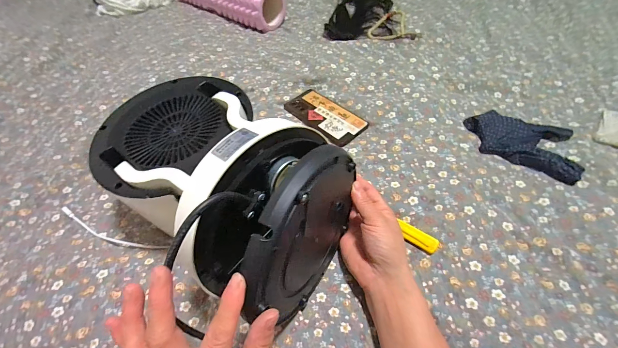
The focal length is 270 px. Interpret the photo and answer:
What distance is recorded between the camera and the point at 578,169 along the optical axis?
39.0 cm

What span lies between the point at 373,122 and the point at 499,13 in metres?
0.520

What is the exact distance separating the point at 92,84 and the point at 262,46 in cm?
40.3

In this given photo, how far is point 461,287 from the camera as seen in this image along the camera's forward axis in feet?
1.061

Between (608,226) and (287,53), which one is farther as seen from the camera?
(287,53)

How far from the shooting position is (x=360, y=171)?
427mm

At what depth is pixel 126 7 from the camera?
86.6cm

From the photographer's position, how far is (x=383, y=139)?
46.3 centimetres

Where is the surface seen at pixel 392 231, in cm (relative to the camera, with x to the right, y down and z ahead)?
(9.4, 6.5, 31.1)

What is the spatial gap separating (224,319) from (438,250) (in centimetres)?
26.9

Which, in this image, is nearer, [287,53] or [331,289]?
[331,289]

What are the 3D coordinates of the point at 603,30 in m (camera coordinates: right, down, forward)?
(0.657, -0.321, 0.611)

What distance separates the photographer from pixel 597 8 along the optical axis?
66.1 centimetres

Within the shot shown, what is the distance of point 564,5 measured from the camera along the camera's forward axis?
2.240ft

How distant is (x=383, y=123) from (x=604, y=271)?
1.125 ft

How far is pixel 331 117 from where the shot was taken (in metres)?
0.522

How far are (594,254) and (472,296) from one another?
0.162m

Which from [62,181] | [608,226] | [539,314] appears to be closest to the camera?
[539,314]

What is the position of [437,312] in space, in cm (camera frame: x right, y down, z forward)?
(14.8, 16.0, 31.6)

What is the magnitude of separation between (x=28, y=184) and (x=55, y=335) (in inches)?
11.35

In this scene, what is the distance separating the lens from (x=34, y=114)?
57.6 centimetres

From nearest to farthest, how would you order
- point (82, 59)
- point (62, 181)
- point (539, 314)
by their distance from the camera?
1. point (539, 314)
2. point (62, 181)
3. point (82, 59)

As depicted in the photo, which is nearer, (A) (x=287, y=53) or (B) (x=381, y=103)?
(B) (x=381, y=103)
